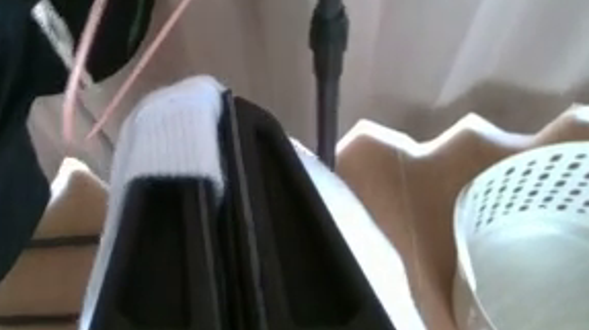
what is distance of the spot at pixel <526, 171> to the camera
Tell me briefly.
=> Somewhere near 45.2 inches.
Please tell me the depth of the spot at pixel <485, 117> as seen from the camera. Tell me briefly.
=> About 52.6 inches from the camera.
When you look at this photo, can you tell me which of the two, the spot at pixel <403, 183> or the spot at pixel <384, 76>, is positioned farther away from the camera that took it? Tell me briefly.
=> The spot at pixel <403, 183> is the farther one.
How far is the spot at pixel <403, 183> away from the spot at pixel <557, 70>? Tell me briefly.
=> 14.1 inches or so.
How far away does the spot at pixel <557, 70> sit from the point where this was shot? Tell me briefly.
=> Close to 46.6 inches.
